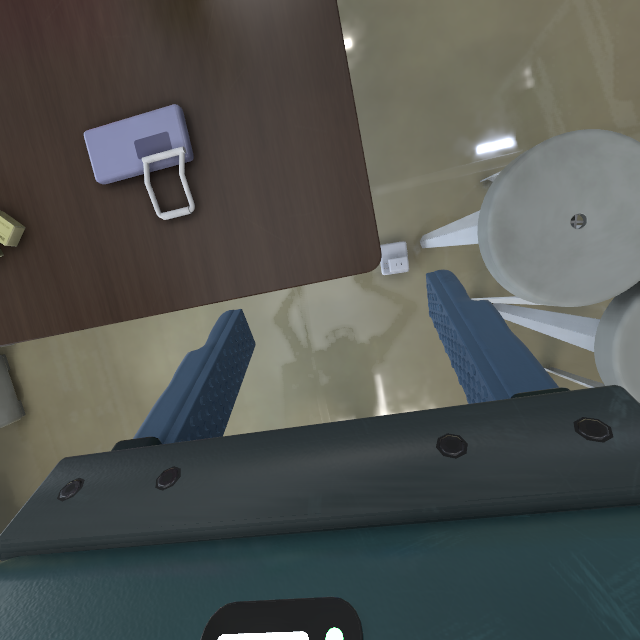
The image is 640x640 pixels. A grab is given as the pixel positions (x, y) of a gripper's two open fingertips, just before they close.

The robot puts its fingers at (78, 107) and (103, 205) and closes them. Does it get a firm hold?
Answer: No

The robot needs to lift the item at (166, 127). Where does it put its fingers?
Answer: [[119, 114], [141, 202]]

